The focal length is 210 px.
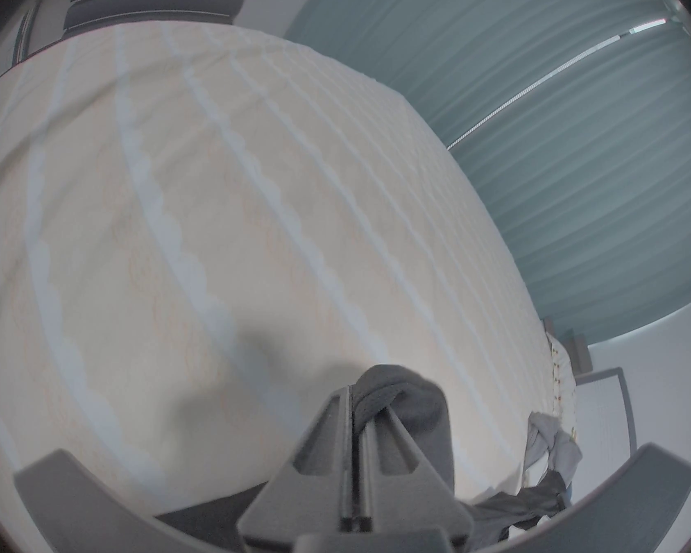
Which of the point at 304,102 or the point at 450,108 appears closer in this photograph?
the point at 304,102

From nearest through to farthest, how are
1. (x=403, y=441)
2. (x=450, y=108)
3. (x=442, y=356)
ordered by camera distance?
(x=403, y=441) < (x=442, y=356) < (x=450, y=108)

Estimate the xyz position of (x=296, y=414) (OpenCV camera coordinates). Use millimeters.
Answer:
(-27, 75, 101)

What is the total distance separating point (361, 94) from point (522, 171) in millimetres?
1027

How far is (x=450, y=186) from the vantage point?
1.641 feet

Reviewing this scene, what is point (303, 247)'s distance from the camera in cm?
14.7

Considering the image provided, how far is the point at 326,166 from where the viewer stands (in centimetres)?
20.0

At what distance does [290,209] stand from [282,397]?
0.412 ft

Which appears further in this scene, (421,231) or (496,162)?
(496,162)

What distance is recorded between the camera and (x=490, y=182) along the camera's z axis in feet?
3.237

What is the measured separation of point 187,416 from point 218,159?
160 mm

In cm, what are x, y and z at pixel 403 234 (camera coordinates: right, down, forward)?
(6.7, -4.9, 23.7)

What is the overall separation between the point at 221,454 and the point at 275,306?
0.083 meters

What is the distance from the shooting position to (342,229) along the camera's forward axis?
17.8 cm

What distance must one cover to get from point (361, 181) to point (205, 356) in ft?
0.720

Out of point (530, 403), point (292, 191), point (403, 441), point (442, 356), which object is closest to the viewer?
point (403, 441)

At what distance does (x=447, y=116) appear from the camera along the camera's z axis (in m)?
0.939

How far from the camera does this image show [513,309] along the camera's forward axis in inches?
19.17

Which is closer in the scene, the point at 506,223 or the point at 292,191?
the point at 292,191

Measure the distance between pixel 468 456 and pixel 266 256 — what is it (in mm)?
284

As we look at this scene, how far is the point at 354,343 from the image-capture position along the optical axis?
141mm

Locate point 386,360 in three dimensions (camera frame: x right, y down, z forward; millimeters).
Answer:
(31, 64, 152)

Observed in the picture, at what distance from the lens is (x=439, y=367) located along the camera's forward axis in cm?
18.7
